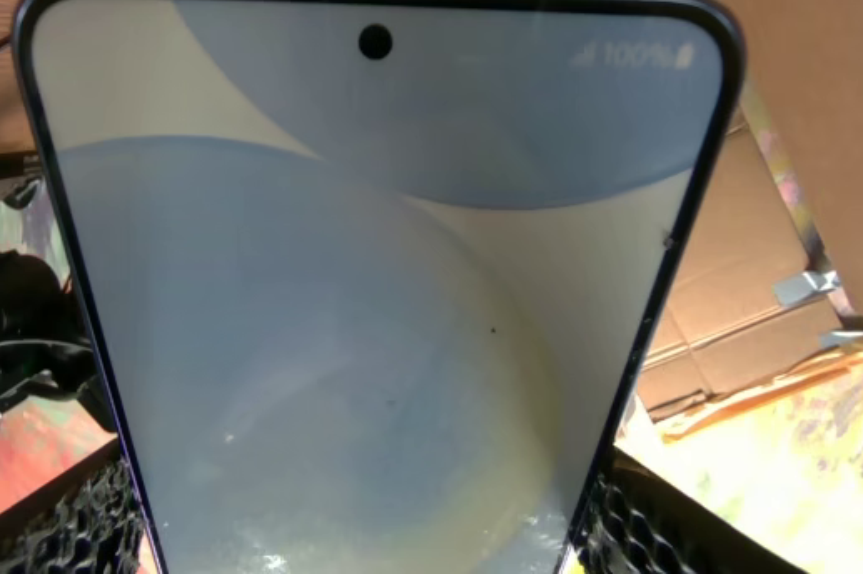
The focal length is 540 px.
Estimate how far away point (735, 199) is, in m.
0.824
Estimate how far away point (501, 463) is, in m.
0.081
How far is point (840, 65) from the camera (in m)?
0.538
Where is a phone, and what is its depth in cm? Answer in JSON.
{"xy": [371, 309], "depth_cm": 7.1}
